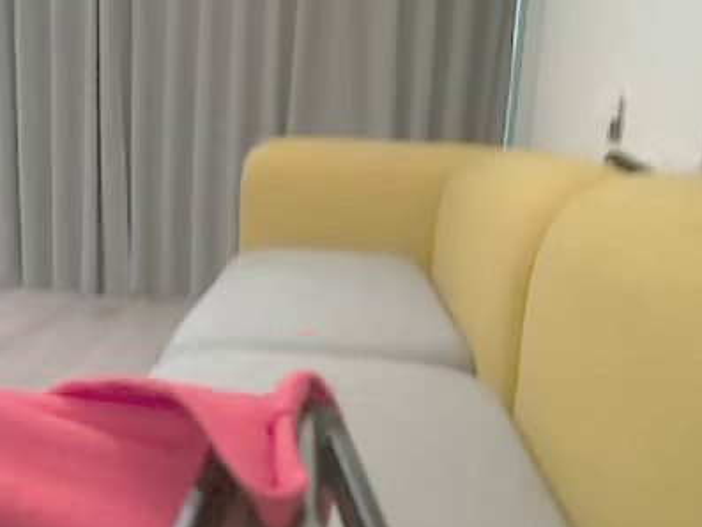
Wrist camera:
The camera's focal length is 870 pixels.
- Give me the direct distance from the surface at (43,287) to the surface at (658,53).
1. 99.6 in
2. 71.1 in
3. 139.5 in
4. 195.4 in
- 1
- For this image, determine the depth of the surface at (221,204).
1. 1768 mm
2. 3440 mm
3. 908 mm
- 2
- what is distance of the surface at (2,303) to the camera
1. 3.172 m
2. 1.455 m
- 1
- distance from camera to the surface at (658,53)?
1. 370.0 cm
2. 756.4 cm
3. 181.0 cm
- 3
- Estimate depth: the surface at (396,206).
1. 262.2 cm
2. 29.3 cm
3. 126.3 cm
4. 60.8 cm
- 1
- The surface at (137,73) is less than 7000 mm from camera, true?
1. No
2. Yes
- 2
